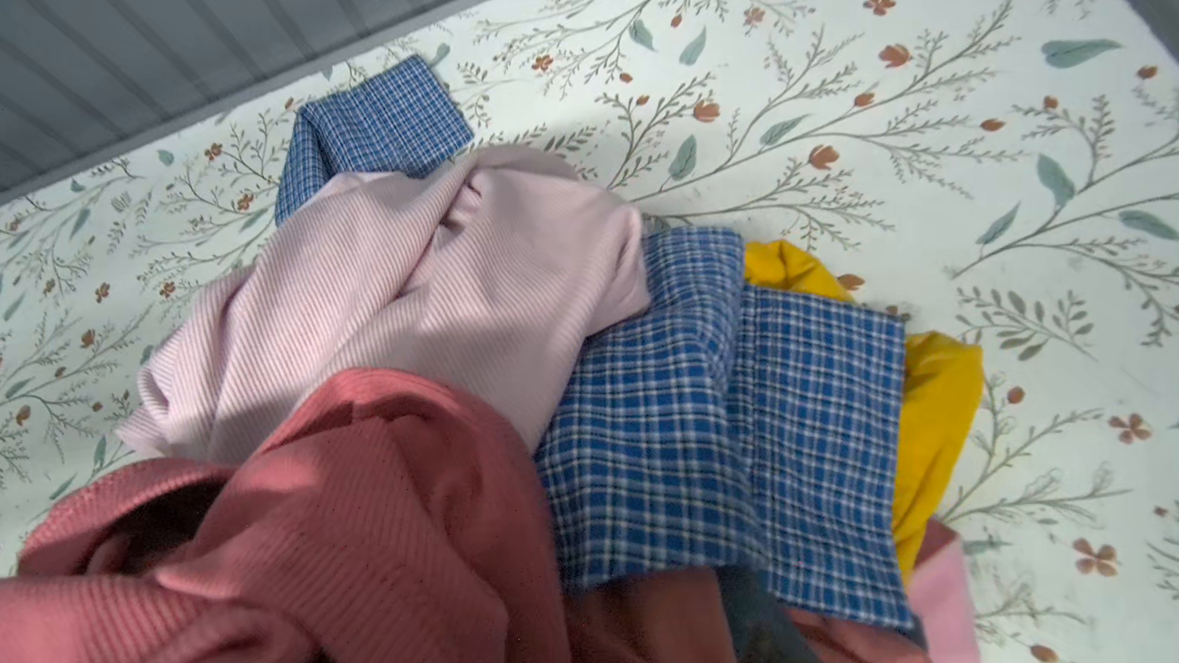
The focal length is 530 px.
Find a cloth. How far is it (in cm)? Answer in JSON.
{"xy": [454, 278], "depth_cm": 16.5}
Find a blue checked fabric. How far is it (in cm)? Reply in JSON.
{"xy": [391, 125], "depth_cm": 39.8}
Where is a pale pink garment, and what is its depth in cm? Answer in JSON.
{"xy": [940, 576], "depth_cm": 20.5}
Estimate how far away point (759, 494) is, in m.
0.17
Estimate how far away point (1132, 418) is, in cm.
22.2
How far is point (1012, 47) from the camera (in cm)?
28.8
